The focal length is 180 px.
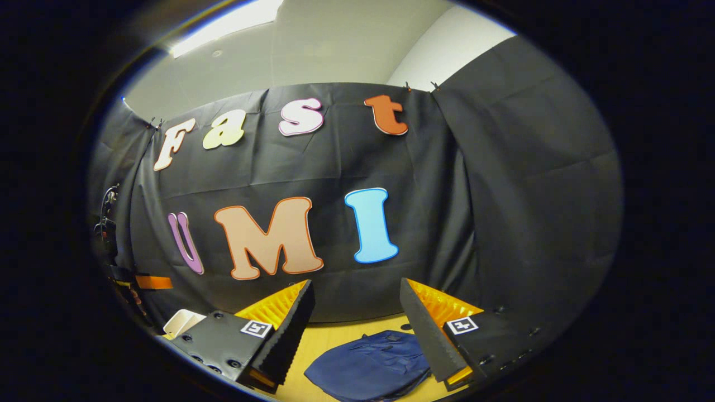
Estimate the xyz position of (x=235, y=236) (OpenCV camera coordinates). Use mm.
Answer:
(-458, 127, 550)

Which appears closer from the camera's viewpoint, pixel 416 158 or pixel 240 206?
pixel 240 206

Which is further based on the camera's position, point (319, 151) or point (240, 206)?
point (319, 151)

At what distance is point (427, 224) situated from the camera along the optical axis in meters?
0.638

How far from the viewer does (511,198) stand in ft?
1.497

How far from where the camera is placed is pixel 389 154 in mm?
700

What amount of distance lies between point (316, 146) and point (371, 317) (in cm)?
81.9

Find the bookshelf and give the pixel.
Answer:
(181, 322)

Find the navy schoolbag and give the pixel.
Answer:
[368, 365]

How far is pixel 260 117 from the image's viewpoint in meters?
0.655

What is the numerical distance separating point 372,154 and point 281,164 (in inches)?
14.28

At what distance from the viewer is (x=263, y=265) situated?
564mm

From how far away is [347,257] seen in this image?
2.001ft

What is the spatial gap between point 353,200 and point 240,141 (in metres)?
0.579

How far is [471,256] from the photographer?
2.027 ft

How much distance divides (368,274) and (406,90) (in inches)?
43.74

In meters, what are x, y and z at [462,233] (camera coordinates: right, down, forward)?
(0.411, 0.119, 0.619)

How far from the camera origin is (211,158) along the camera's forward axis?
549 millimetres
